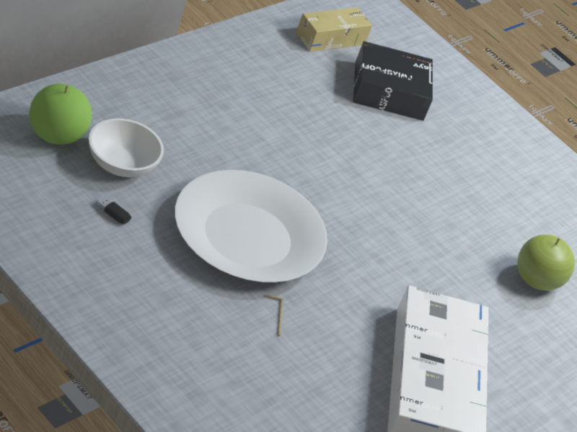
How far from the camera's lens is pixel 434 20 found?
134.02 inches

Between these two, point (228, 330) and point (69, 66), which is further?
point (69, 66)

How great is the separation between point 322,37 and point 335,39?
23 mm

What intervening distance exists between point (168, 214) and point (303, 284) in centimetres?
17.0

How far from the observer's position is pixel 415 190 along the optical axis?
1956 millimetres

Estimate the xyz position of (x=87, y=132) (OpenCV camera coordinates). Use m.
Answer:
(-0.231, -0.097, 1.872)

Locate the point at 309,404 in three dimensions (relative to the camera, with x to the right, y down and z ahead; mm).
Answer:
(22, 193, 1665)

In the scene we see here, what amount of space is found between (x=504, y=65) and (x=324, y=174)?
150.1cm

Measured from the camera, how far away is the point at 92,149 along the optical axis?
180.9 centimetres

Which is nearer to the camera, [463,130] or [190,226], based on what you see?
[190,226]

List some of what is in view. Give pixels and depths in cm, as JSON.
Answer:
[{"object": "bowl", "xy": [125, 147], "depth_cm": 186.5}]

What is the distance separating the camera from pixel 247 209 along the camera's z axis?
1.845m

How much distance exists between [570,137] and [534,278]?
56.23 inches

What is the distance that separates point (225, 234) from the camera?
5.926ft

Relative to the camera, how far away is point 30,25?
93.50 inches

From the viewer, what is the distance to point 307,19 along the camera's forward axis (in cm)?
209.1

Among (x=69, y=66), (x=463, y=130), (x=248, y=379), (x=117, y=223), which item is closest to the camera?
(x=248, y=379)

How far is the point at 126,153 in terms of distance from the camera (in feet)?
6.094
